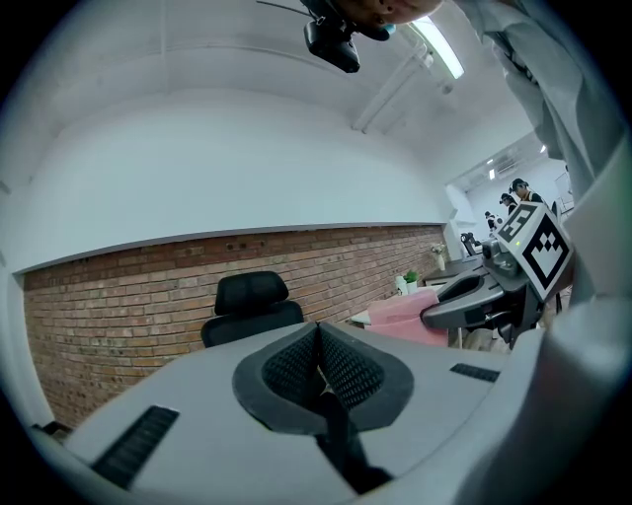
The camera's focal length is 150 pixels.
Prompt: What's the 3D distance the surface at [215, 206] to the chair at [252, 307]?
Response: 63 cm

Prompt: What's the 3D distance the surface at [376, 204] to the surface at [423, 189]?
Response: 161 cm

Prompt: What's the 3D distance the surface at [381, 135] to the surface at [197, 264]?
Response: 306 cm

